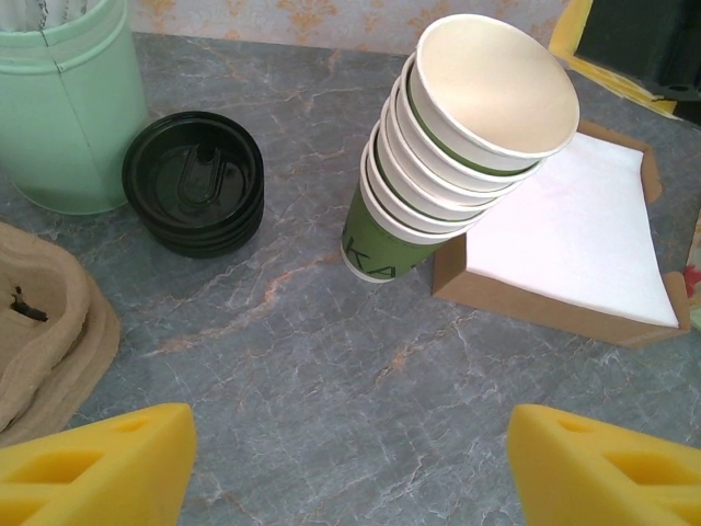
What's the depth to pixel (544, 470)? Somewhere near 7.8 centimetres.
Which sits in front relative to the camera, pixel (593, 403) or pixel (435, 247)? I'd say pixel (435, 247).
Distance of pixel (61, 33) from the lens? Its depth is about 20.2 centimetres.
